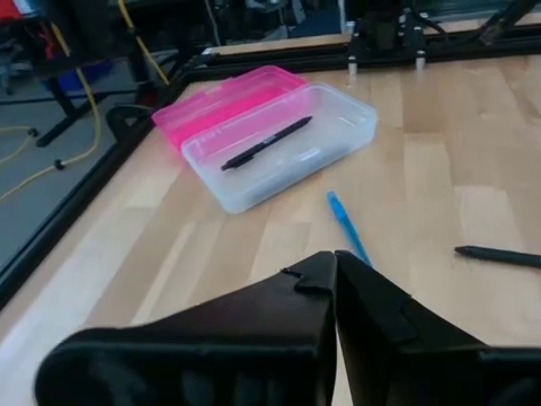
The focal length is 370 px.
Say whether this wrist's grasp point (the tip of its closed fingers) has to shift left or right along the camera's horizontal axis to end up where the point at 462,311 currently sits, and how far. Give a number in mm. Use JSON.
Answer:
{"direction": "right", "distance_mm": 131}

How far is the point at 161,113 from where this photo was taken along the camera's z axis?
551 millimetres

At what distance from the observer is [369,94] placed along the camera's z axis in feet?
1.761

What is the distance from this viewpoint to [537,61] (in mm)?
511

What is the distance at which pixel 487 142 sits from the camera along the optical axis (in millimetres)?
405

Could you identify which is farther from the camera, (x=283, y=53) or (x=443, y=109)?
(x=283, y=53)

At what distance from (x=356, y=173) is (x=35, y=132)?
2865mm

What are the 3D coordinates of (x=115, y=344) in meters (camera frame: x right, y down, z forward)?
(-0.015, 0.014, 0.036)

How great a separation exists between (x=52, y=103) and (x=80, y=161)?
1.126 m

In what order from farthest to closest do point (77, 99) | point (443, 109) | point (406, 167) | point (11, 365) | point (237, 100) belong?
point (77, 99) → point (237, 100) → point (443, 109) → point (406, 167) → point (11, 365)

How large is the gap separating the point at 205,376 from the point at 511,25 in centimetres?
66.2

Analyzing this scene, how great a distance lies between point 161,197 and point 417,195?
0.293 meters

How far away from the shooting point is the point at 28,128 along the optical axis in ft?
8.945

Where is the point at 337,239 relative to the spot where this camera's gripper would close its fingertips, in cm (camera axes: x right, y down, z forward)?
(4.9, 1.5, 23.6)

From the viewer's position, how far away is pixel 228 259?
35.2 centimetres

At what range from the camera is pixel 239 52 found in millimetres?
730

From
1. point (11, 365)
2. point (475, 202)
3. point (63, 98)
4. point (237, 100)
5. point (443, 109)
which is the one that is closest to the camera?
point (11, 365)

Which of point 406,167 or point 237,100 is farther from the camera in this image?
point 237,100

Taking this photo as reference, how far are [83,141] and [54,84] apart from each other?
53.9 centimetres

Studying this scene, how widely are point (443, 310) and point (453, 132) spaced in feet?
0.809

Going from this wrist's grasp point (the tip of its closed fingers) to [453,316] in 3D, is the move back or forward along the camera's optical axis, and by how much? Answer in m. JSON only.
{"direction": "forward", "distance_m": 0.158}

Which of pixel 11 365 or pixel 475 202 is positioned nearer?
pixel 11 365

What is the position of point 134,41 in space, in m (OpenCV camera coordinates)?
(-0.657, -0.787, 1.809)

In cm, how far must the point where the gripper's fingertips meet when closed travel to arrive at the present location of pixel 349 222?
24.8

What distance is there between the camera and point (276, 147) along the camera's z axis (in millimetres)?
469

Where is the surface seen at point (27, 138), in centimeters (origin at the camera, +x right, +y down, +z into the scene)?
(-167.7, -44.8, 260.0)

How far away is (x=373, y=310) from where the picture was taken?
0.067 meters
